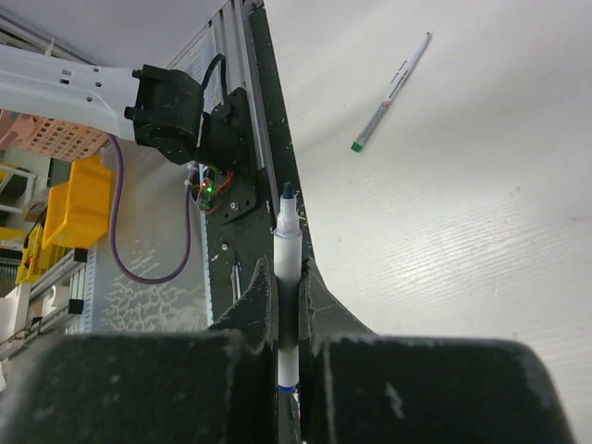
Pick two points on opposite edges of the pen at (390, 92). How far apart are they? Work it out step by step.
True size ≈ 13.1 cm
Edge pixels: (354, 151), (428, 33)
Size in pixels = √((428 - 354)² + (151 - 33)²) = 139 px
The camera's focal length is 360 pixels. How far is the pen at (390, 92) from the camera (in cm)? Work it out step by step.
Depth = focal length · true size / size in pixels = 360 · 13.1 / 139 = 33.9 cm
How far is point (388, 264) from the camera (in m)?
0.32
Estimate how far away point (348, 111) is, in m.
0.39
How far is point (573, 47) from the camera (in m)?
0.26
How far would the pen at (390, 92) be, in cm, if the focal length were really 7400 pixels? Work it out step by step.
Depth = focal length · true size / size in pixels = 7400 · 13.1 / 139 = 697.4 cm
